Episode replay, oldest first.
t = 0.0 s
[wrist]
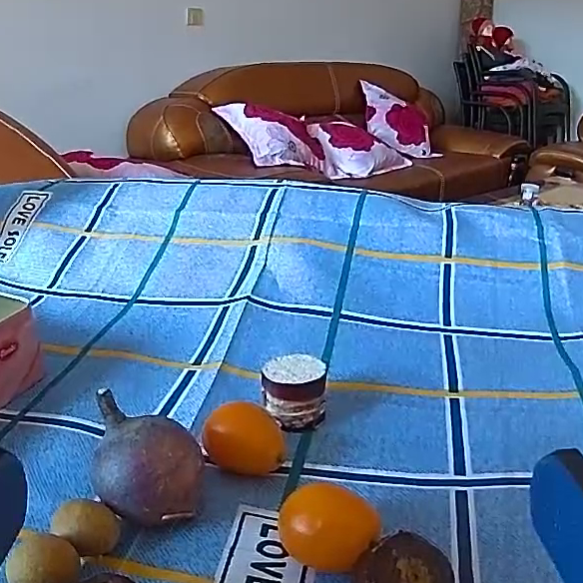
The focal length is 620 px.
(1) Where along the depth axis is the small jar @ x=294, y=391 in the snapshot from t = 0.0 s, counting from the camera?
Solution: 30.4 cm
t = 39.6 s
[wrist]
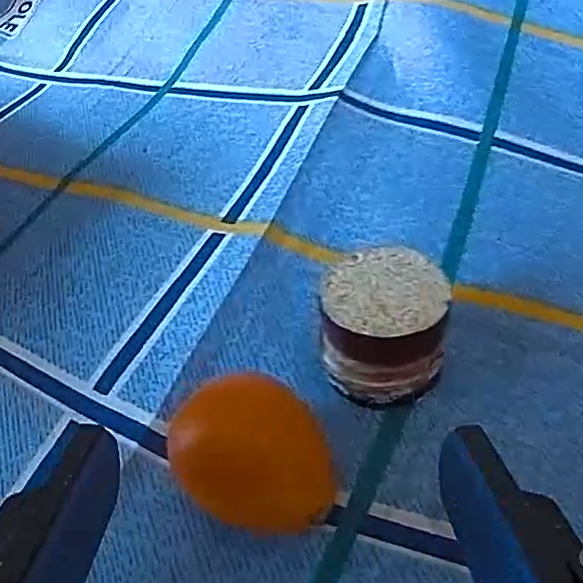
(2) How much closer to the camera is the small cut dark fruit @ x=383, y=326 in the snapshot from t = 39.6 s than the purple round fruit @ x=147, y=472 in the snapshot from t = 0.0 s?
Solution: 8.4 cm
